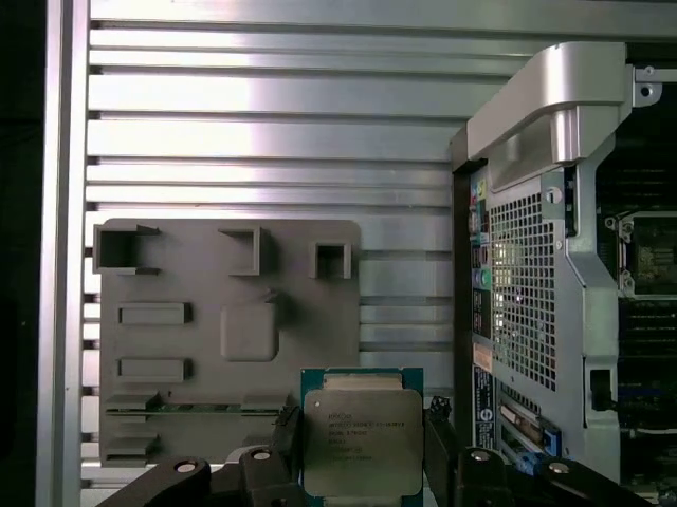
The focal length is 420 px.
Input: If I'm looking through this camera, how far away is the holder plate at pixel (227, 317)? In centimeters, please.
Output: 21.7 centimeters
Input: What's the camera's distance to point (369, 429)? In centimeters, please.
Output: 14.9 centimeters
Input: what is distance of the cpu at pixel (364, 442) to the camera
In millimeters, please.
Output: 149 millimeters
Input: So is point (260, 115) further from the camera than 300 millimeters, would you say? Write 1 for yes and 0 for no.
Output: 1
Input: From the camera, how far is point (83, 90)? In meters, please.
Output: 0.360 meters
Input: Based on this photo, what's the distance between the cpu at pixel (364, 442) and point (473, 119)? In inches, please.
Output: 9.5 inches
